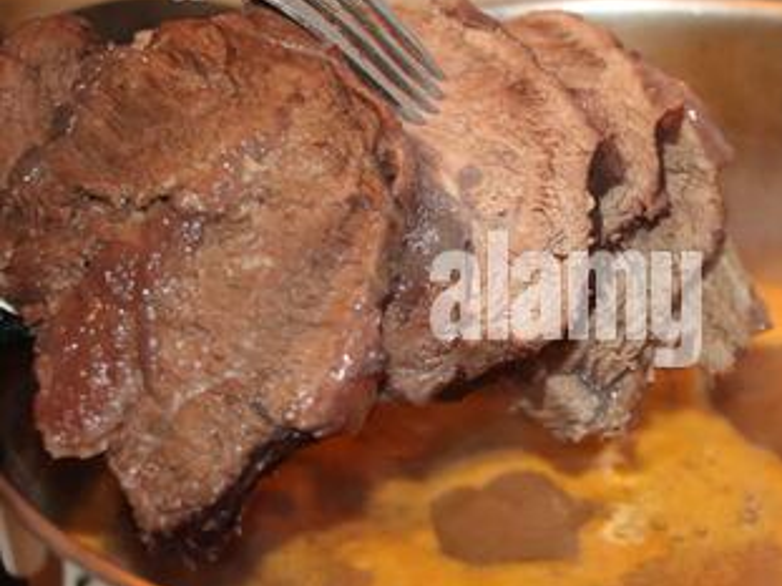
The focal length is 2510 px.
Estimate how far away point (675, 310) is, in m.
0.64
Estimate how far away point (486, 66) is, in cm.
62.1
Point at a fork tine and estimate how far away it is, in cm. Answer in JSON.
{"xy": [335, 36], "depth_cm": 61.0}
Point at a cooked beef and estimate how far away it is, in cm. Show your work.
Location: (687, 227)
Edges: (617, 433), (677, 81)
Apparent size = sqrt((677 - 617)^2 + (433 - 81)^2) = 357 px
Physical size ≈ 9.1 cm
Distance = focal length * physical size / apparent size = 2510 * 9.1 / 357 = 64.0 cm
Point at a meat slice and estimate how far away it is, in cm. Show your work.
Location: (486, 189)
Edges: (441, 391), (511, 38)
Apparent size = sqrt((511 - 441)^2 + (391 - 38)^2) = 360 px
Physical size ≈ 8.4 cm
Distance = focal length * physical size / apparent size = 2510 * 8.4 / 360 = 58.6 cm
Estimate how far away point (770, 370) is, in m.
0.77
